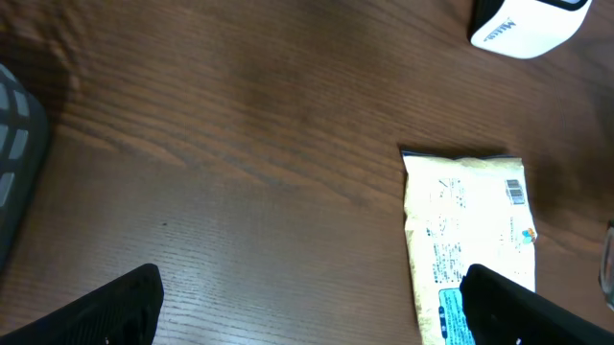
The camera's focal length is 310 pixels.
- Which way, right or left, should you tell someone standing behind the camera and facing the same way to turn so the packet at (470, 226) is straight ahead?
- right
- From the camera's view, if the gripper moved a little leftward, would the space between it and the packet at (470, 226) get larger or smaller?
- larger
